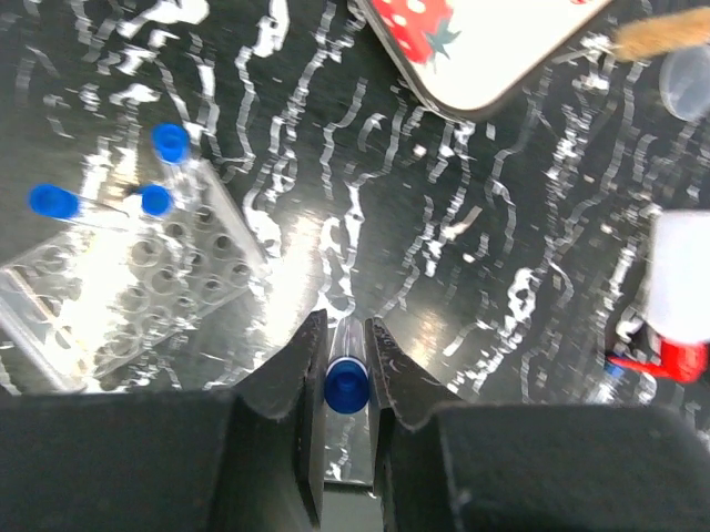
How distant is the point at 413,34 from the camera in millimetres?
283

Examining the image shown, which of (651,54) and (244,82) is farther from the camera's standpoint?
(651,54)

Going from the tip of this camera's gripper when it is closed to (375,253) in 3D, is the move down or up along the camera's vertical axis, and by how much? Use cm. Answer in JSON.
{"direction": "up", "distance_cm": 3.1}

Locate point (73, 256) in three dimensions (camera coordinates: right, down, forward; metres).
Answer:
(-0.166, -0.008, 0.252)

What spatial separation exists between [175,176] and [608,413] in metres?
0.27

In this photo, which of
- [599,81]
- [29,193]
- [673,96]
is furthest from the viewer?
[673,96]

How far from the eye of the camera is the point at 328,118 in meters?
0.28

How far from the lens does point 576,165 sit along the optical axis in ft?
1.14

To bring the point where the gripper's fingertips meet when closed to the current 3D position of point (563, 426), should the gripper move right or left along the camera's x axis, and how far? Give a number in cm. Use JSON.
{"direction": "right", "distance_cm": 1.8}

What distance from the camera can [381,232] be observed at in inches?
12.13

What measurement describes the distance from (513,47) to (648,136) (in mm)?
158

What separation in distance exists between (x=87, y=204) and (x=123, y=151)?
38 mm

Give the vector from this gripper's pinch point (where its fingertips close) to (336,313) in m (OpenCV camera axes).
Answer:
(-0.012, 0.011, 0.160)

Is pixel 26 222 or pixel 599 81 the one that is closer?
pixel 26 222

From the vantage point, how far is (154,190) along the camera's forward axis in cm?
18.2

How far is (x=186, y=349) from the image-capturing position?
28.3 cm

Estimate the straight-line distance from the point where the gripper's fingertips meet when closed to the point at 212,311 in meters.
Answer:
0.16

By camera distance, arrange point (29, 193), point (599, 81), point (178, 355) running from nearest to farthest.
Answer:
1. point (29, 193)
2. point (178, 355)
3. point (599, 81)

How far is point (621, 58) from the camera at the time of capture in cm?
33.8

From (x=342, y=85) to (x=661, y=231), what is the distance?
295mm

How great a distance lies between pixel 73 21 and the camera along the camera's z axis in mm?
232

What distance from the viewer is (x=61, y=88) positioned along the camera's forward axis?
236mm

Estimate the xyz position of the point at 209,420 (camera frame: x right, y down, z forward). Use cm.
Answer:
(-1.3, 1.3, 3.7)

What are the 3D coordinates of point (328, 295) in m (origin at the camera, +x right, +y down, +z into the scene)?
(-0.019, 0.018, 0.305)

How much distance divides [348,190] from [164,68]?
0.13 metres

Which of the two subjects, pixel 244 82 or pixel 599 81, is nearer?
pixel 244 82

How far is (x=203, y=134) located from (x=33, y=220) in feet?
0.35
